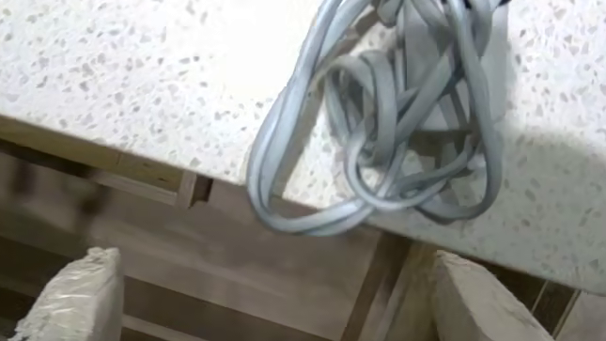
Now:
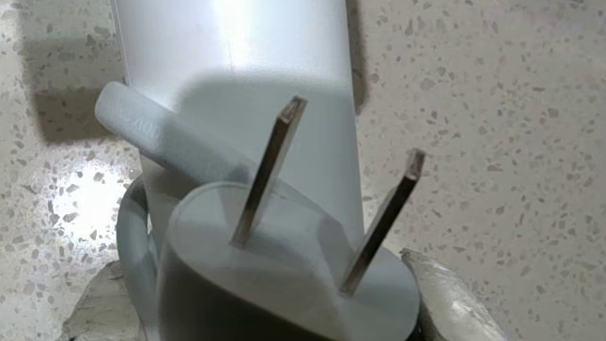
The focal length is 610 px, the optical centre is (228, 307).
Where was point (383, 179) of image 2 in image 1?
out of view
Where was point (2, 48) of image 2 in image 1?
out of view
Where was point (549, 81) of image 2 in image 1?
out of view
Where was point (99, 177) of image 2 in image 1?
out of view
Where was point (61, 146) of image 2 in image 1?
out of view
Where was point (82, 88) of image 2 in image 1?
out of view
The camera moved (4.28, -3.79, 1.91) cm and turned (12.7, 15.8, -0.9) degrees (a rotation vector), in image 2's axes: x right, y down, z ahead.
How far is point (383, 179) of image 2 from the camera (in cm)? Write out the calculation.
In image 1: out of view, so can't triangulate
Estimated depth ≈ 27.2 cm
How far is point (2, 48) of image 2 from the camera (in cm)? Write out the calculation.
In image 1: out of view, so can't triangulate
Estimated depth ≈ 25.4 cm
